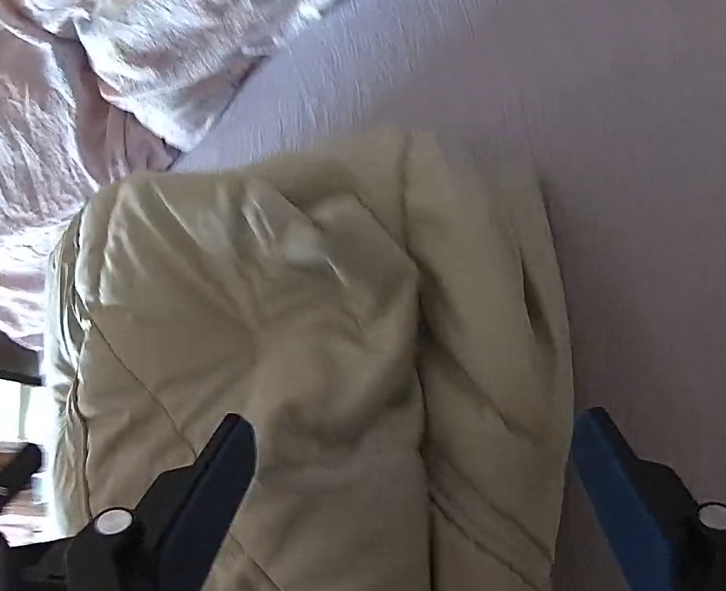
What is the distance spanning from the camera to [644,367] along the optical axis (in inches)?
5.74

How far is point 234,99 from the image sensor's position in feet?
1.311

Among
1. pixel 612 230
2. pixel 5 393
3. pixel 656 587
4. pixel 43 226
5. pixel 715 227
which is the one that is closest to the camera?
pixel 656 587

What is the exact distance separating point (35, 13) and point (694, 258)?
52.7 centimetres

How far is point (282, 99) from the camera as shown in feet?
1.118

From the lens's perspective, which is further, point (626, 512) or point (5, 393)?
point (5, 393)

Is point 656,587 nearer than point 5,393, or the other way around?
point 656,587

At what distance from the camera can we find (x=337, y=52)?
308mm

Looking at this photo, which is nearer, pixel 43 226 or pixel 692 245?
pixel 692 245

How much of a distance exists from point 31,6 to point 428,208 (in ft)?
1.464

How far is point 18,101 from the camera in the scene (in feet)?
1.303

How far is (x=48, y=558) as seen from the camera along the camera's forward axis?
0.225 ft

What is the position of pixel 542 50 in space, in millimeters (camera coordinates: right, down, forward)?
(79, -112, 197)

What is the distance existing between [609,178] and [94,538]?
189 millimetres

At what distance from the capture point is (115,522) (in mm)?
73

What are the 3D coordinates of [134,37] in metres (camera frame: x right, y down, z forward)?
(-0.190, -0.204, 0.333)

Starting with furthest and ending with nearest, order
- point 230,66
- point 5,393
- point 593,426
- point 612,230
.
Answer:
point 5,393, point 230,66, point 612,230, point 593,426

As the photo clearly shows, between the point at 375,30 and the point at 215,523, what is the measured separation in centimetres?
29.0

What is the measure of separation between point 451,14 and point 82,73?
0.356 meters

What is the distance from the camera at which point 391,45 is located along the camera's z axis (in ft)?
0.885

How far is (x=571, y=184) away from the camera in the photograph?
0.581ft

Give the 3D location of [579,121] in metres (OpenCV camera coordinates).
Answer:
(0.086, -0.070, 0.179)

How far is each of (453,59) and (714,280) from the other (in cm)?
16.8
